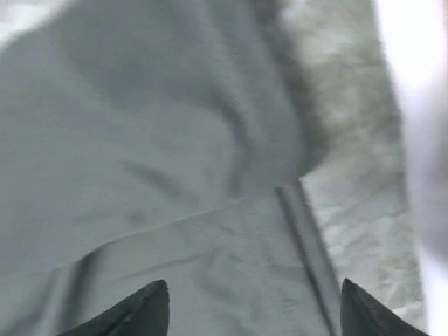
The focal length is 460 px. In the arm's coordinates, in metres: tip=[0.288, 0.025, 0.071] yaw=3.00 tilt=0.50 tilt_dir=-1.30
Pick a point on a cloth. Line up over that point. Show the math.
Cloth: pixel (115, 156)
Where the gripper would land: (287, 224)
Error right in the picture ≈ -0.078 m
Error up in the picture ≈ 0.027 m
Picture right, in the arm's axes = (cos(yaw), sin(yaw)) = (cos(3.00), sin(3.00)) = (-0.990, 0.141)
Picture up, in the arm's axes = (-sin(yaw), cos(yaw)) = (-0.141, -0.990)
Move = error right × picture right + error up × picture up = -0.078 × (-0.990, 0.141) + 0.027 × (-0.141, -0.990) = (0.073, -0.038) m
Target = tip + move = (0.288, 0.025) + (0.073, -0.038) = (0.361, -0.013) m
Distance to move = √(0.073² + (-0.038)²) = 0.082 m
Already lined up (within 0.02 m)? 0.082 ≥ 0.02, so no
